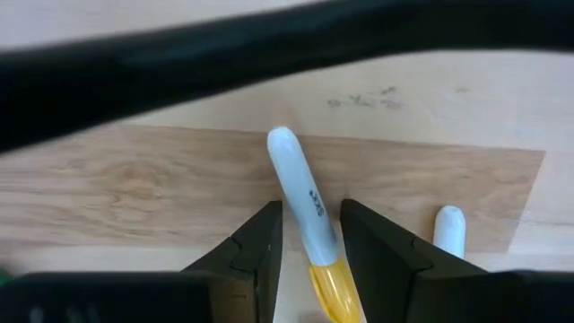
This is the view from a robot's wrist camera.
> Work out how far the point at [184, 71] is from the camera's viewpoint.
89 mm
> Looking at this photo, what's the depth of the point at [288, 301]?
122 mm
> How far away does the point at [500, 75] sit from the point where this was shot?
97 mm
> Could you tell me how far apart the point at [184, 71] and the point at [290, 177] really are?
47 mm
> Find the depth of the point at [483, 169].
108 mm
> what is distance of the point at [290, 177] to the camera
99 mm
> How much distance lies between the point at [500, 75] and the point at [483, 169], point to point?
34 mm
